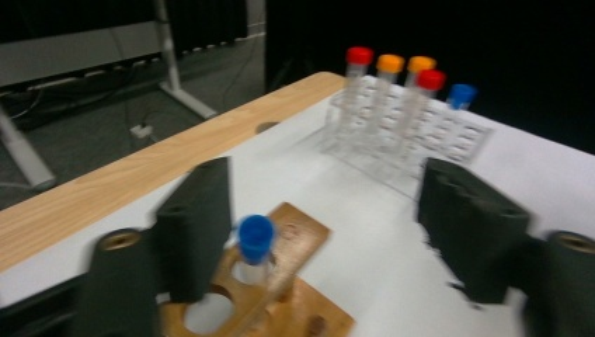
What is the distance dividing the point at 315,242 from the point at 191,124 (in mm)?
1486

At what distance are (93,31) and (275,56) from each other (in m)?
0.810

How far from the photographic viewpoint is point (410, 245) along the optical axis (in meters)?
0.279

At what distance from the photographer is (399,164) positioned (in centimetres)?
32.2

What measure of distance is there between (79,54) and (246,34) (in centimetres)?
141.9

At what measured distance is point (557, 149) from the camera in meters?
0.427

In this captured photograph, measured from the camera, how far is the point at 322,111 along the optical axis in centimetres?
45.9

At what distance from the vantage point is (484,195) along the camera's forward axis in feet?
0.239

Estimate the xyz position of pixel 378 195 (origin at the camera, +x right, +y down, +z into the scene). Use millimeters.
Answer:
(86, 29, 326)

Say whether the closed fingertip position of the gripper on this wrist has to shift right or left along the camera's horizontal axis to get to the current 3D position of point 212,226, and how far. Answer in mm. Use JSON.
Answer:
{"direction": "left", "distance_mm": 32}

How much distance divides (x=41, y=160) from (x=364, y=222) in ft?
4.575

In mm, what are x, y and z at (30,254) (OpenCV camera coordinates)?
(-232, 74, 263)

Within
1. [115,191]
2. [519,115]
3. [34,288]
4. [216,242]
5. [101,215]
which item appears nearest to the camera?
[216,242]

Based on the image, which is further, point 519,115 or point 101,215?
point 519,115

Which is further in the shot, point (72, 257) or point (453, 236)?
point (72, 257)

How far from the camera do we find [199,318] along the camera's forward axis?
0.214 meters

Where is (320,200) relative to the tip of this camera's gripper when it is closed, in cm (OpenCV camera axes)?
(1.4, 2.5, 20.2)

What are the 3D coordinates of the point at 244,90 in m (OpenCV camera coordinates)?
(-0.322, -0.479, 1.861)

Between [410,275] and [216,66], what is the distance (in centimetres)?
212.2

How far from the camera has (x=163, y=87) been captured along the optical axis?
174.6cm

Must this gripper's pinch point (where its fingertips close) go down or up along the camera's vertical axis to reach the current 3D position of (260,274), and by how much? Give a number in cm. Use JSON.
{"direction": "down", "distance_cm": 4.2}

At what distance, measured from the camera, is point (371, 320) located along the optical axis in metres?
0.223

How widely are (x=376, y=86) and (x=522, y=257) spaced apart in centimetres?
28.4

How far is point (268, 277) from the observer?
151 millimetres

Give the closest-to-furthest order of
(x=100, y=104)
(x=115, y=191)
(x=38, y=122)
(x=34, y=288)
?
(x=34, y=288)
(x=115, y=191)
(x=38, y=122)
(x=100, y=104)

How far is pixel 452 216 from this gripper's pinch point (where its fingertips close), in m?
0.046

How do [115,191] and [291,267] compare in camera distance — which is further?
[115,191]
